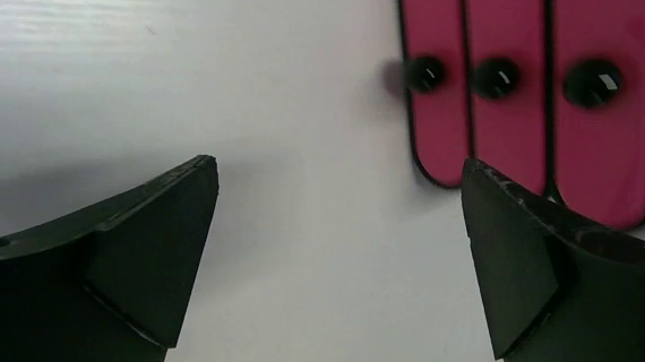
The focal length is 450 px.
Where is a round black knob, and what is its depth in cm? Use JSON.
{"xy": [594, 80], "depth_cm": 23.9}
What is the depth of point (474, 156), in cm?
32.4
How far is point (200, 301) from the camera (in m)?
0.264
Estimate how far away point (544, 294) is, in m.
0.083
